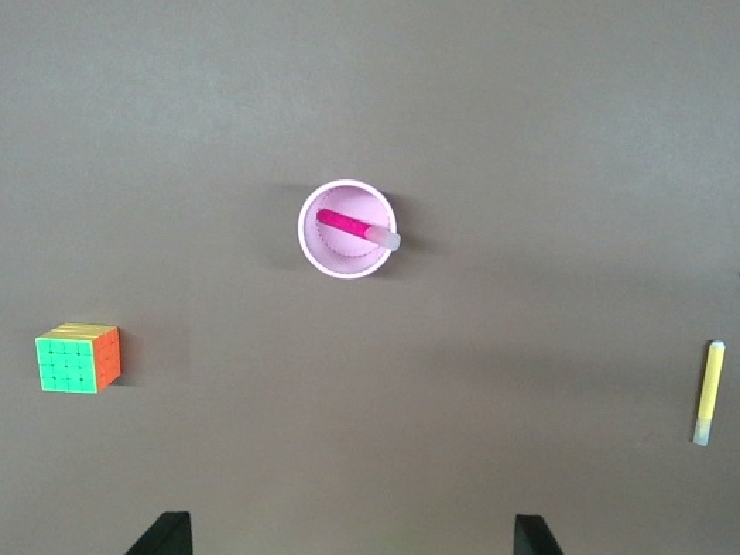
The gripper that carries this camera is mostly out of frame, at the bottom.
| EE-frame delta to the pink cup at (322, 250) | Left 0.058 m; up 0.116 m; forward 0.410 m. |
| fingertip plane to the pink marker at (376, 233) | 0.349 m. |
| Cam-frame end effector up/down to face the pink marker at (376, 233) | Up. |
